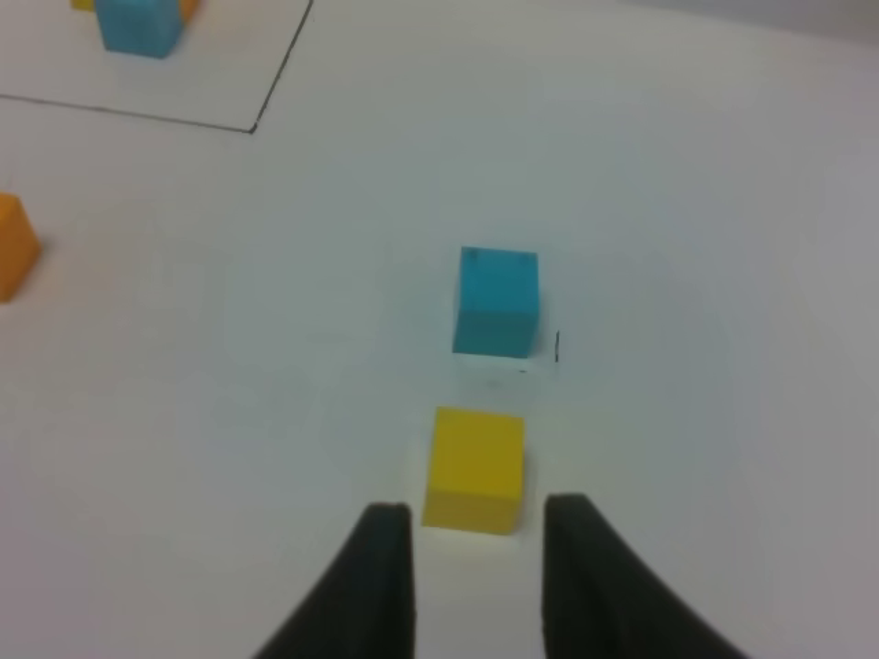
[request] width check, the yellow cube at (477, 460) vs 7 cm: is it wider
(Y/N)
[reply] N
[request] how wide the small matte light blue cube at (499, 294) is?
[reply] About 4 cm
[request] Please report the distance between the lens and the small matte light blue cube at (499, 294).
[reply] About 41 cm
